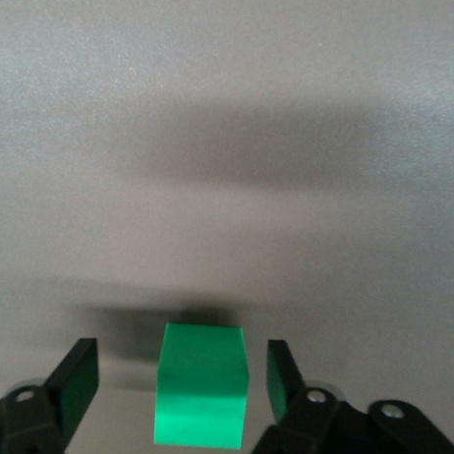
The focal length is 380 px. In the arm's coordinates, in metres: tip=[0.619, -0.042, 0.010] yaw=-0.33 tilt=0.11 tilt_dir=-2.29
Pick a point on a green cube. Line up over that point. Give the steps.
Green cube: at (201, 394)
Spot straight below the gripper: (182, 371)
Offset right in the picture ≈ 0.011 m
Offset up in the picture ≈ 0.008 m, ignoring height (the point only appears below the landing spot because of the viewpoint)
Picture right, in the arm's axes = (cos(yaw), sin(yaw)) = (cos(-0.33), sin(-0.33)) = (0.946, -0.324)
Picture up, in the arm's axes = (-sin(yaw), cos(yaw)) = (0.324, 0.946)
Move = offset right × picture right + offset up × picture up = 0.011 × (0.946, -0.324) + 0.008 × (0.324, 0.946) = (0.013, 0.004) m
Target = tip + move = (0.619, -0.042) + (0.013, 0.004) = (0.632, -0.038) m
Distance to move = √(0.013² + 0.004²) = 0.014 m
Lined up before the move (within 0.02 m)? 0.014 < 0.02, so yes
